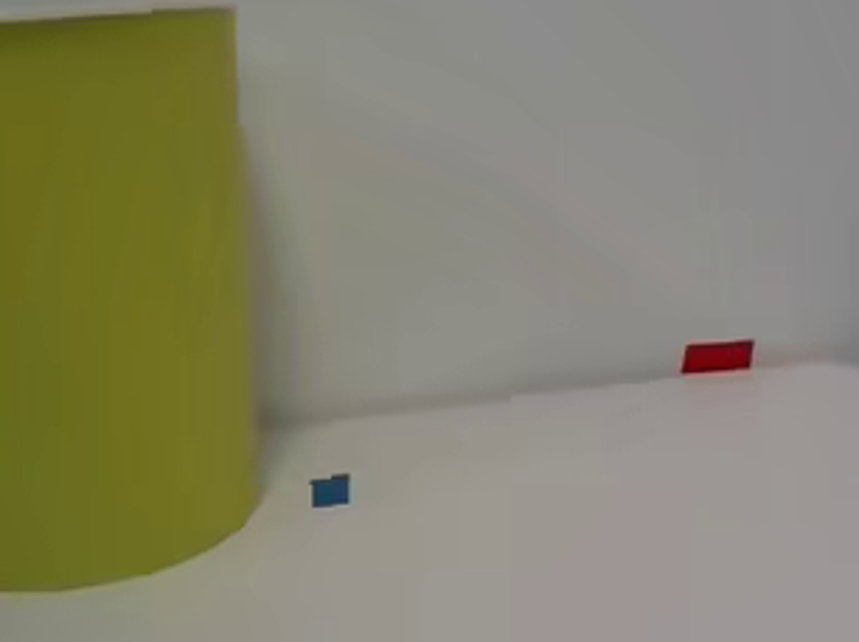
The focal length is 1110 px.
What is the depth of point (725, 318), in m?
0.666
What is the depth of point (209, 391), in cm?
48.1
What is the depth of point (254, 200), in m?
0.594
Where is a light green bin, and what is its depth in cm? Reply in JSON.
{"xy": [51, 290], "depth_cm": 41.9}
